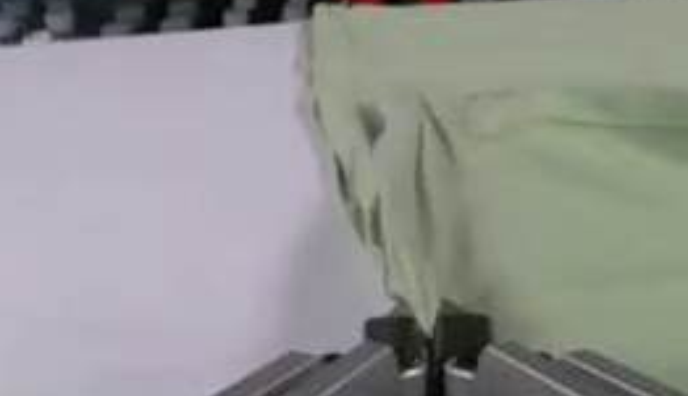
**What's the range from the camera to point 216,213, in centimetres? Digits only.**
29.6

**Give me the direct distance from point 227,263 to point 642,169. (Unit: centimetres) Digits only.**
14.1

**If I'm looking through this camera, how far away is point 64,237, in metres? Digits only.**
0.292

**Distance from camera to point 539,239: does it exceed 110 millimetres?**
Yes

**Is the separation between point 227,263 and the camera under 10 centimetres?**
No

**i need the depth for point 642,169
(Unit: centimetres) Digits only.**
29.0

